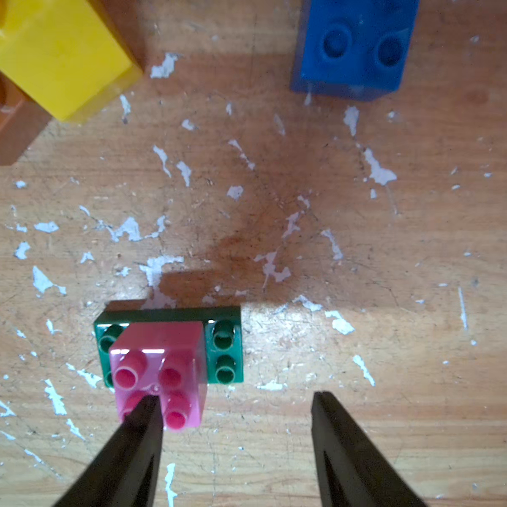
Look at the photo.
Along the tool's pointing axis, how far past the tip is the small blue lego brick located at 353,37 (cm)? 4.3 cm
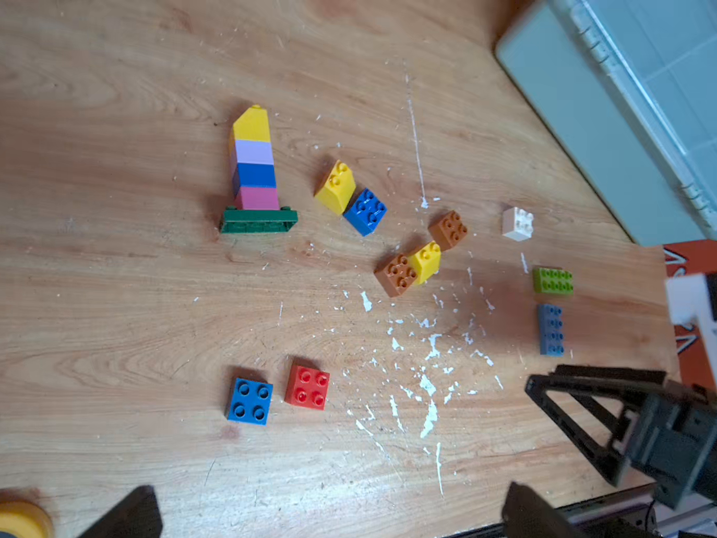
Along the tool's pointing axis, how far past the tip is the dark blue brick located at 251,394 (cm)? 16.1 cm
